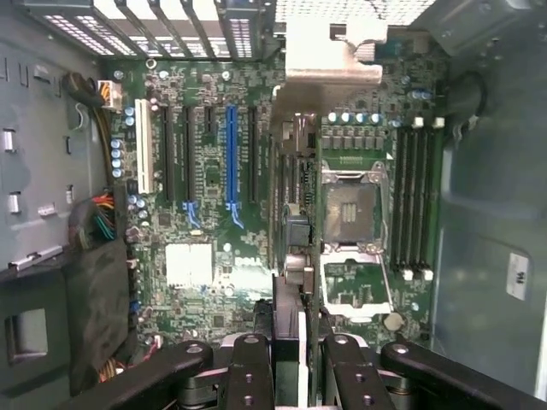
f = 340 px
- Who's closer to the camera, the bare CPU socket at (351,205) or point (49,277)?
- point (49,277)
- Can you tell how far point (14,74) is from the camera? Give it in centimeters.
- 20.7cm
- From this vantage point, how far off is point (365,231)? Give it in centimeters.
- 33.5cm
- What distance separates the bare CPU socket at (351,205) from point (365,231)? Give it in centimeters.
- 3.0cm
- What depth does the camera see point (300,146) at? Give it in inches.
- 4.9in
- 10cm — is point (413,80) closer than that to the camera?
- no
